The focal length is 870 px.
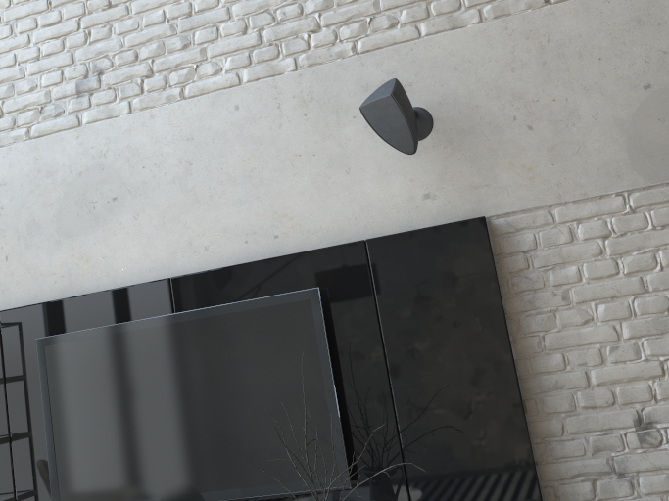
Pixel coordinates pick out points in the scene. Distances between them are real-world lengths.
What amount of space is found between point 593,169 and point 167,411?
1951 millimetres

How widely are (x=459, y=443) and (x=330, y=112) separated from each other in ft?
4.67

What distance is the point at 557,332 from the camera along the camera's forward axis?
3.34m

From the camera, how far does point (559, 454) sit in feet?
10.9

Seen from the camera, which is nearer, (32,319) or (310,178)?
(310,178)

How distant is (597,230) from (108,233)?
210 centimetres

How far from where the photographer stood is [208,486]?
11.6 feet

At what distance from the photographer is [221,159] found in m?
3.77

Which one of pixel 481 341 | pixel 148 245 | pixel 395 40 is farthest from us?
pixel 148 245

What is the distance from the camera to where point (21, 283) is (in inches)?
158

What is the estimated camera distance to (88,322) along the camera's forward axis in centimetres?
381

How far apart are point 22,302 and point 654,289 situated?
2.74m

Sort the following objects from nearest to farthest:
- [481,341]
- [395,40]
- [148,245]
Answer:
[481,341] → [395,40] → [148,245]

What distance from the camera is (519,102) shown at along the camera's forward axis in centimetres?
341

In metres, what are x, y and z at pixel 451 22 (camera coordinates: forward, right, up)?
(3.51, 0.48, 0.94)

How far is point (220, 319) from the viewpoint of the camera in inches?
140

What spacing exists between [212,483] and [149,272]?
943 mm

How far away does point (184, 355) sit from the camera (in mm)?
3600

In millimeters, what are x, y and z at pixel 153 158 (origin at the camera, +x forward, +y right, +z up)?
(3864, -817, 416)

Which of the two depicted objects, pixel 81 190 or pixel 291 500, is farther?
pixel 81 190

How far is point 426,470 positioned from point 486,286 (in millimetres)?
728

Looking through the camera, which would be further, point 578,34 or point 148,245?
point 148,245

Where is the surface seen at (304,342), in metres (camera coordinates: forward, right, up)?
(3.46, -0.12, -0.36)
